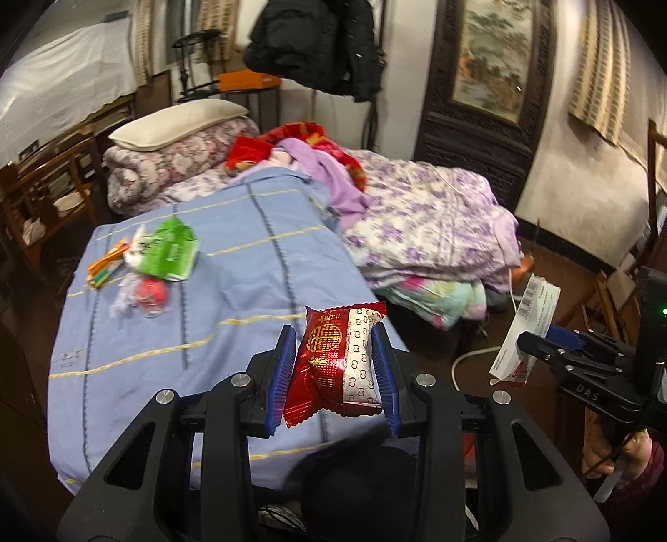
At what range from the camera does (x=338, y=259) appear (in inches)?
13.90

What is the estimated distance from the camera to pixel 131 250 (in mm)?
268

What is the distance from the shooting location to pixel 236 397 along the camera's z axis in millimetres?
66

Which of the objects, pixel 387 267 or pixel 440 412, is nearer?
pixel 440 412

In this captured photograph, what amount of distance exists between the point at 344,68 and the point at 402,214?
28.02 inches

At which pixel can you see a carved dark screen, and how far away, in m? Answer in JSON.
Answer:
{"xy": [483, 104], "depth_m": 0.853}

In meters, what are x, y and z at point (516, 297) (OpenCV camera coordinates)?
(0.684, 0.117, 0.781)

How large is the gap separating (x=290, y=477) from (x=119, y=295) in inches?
11.74

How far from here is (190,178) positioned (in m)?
0.940

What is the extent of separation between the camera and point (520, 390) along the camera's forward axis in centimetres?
66.7

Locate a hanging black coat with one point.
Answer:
(316, 42)

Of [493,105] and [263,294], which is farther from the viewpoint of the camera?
[493,105]

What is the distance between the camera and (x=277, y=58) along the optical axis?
0.628 metres

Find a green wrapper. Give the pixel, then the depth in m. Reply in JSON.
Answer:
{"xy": [166, 249], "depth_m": 0.280}

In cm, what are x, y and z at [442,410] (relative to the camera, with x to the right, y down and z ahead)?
(3.1, 4.1, 6.1)

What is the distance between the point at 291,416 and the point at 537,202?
1730mm

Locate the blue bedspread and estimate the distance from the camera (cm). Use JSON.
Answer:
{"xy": [249, 292], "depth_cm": 27.9}

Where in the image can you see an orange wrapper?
[106, 264]

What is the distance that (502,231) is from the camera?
1.705 ft

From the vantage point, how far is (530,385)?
0.671m

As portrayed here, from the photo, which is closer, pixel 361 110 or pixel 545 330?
pixel 545 330

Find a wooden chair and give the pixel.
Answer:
(42,195)

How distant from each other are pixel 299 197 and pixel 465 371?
754 mm
